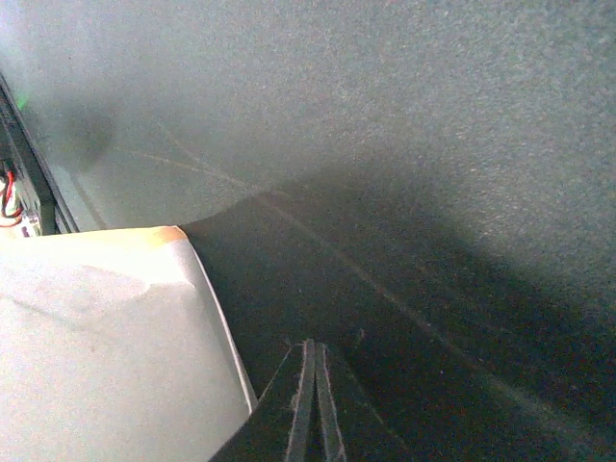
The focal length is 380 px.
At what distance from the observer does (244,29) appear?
0.088m

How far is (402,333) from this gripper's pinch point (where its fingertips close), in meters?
0.028

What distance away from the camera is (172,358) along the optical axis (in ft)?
0.355

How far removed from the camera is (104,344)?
0.101 metres

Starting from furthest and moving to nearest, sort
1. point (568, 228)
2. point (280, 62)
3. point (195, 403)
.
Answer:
1. point (195, 403)
2. point (280, 62)
3. point (568, 228)

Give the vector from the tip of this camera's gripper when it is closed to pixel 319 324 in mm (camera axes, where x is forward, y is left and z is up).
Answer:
(1, -1, 10)

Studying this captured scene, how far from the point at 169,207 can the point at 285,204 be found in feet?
0.220

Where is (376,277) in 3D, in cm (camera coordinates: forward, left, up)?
(7.9, -1.5, -1.0)

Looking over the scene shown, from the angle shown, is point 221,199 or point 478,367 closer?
point 478,367

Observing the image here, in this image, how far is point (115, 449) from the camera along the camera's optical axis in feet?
0.291

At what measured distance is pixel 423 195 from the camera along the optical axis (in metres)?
0.067

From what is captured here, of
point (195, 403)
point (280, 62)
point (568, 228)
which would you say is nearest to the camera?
point (568, 228)

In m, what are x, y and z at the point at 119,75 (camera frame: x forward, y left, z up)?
(0.146, 0.072, 0.061)

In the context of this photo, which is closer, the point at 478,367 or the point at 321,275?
the point at 478,367

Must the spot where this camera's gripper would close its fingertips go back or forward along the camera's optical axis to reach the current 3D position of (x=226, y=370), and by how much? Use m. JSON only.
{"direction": "forward", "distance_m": 0.023}

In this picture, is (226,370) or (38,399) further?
(226,370)

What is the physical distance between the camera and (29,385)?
0.288ft

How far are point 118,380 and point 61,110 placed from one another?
186mm

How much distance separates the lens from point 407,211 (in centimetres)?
7.0

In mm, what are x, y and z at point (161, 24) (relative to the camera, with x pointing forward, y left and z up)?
(115, 44, 64)

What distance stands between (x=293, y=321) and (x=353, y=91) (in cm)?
6.2

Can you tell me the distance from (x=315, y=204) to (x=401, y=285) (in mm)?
27

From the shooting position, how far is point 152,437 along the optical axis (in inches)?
3.72

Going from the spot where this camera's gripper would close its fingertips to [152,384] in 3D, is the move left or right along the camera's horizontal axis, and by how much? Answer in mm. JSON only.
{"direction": "left", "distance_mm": 44}

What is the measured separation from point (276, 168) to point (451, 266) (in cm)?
4.8

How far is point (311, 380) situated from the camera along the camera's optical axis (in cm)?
7.8

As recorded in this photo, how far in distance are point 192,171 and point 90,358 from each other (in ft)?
0.203
